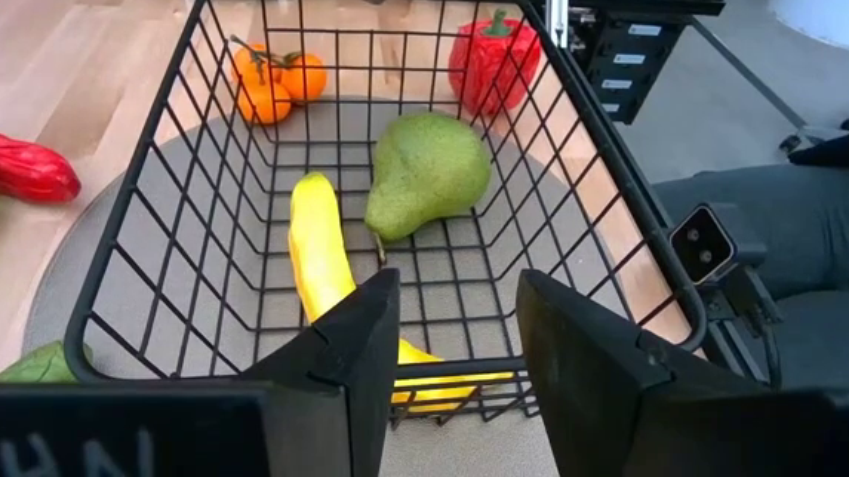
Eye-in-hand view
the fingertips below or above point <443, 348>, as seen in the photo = Above
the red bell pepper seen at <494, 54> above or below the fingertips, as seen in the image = Above
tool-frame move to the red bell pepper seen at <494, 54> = Right by 5.7 cm, up by 4.5 cm, forward by 33.0 cm
